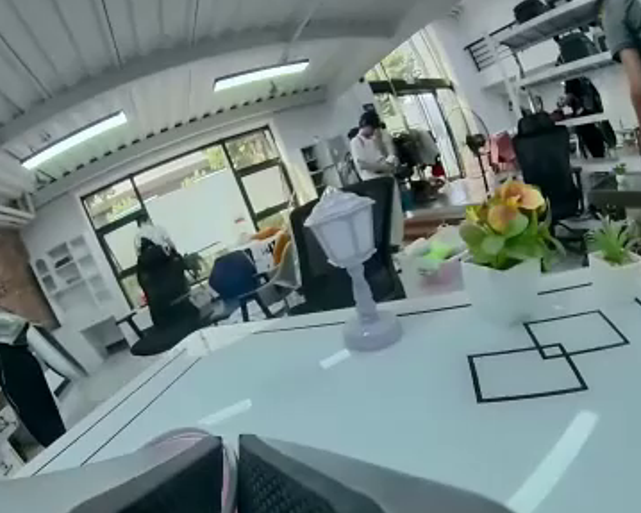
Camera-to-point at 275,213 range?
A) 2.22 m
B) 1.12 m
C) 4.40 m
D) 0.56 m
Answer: C
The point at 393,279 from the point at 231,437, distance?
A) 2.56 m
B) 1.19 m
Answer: B
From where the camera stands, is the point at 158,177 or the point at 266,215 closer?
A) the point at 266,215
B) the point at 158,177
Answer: B
